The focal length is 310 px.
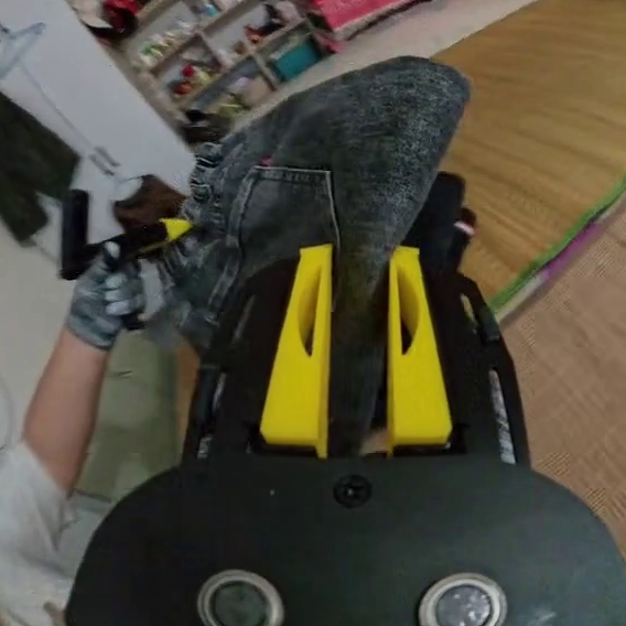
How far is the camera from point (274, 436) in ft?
0.221

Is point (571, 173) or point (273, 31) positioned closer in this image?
point (571, 173)

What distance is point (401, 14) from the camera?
1408 millimetres

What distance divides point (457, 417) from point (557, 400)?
31.1cm

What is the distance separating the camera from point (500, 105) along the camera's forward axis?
505 mm

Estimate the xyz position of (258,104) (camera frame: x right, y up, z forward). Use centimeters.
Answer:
(-44.1, 144.4, 189.1)

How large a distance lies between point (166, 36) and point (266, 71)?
840mm

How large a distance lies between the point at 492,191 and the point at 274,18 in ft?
7.387

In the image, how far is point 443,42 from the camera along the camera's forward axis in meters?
0.859

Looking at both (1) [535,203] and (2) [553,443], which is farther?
(1) [535,203]

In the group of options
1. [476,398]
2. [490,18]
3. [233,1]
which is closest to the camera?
[476,398]

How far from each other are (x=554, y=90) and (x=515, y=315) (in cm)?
56.3

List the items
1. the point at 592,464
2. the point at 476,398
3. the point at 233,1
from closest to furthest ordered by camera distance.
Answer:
the point at 476,398
the point at 592,464
the point at 233,1

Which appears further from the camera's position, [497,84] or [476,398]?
[497,84]

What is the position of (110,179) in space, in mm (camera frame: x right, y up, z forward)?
(-1349, 781, 1701)

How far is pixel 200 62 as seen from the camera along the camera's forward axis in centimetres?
173.8

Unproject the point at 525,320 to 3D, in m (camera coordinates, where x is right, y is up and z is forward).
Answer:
(0.253, -0.019, 0.325)

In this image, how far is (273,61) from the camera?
5.764 ft

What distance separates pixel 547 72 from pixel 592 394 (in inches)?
29.85

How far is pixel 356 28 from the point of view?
1.465 meters

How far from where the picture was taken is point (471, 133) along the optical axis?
0.517m

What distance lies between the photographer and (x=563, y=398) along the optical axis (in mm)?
263

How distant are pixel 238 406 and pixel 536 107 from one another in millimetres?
743
